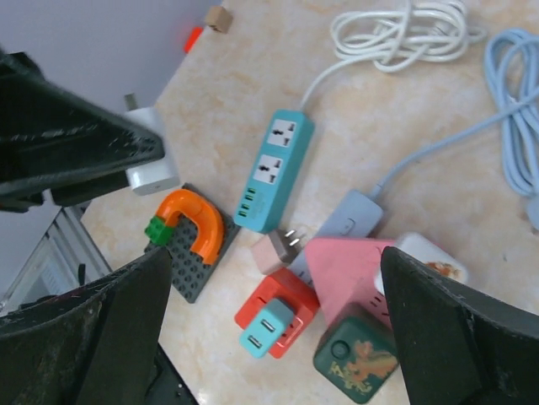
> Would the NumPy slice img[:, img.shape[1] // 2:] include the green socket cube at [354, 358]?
yes
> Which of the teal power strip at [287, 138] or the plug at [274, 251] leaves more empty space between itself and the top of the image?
the plug
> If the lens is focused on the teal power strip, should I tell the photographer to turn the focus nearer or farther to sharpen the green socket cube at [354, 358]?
nearer
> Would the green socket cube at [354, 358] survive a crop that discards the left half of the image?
yes
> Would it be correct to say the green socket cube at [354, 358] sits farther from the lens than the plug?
no
